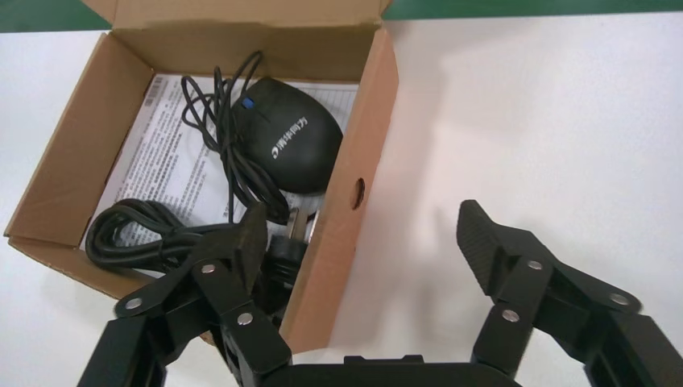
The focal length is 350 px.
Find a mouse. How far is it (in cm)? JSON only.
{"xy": [287, 132], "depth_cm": 21.3}
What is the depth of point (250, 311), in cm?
8.7
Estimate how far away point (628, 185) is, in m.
0.183
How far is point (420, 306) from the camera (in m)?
0.204
